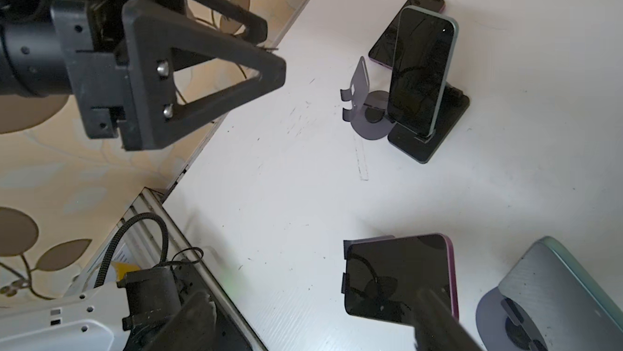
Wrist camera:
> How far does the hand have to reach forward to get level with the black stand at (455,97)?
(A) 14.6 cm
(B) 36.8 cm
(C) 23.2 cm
(B)
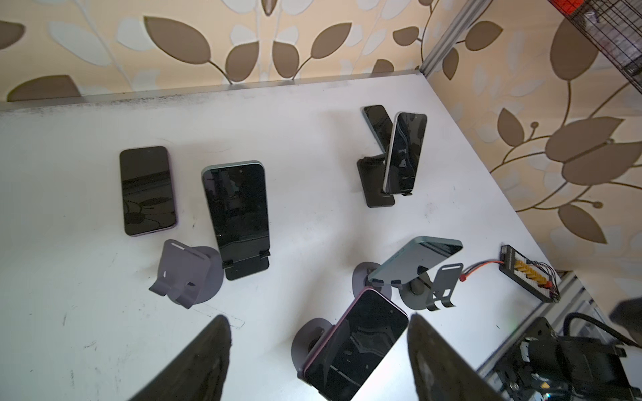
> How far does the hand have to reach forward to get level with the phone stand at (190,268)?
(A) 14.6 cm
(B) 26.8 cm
(A)
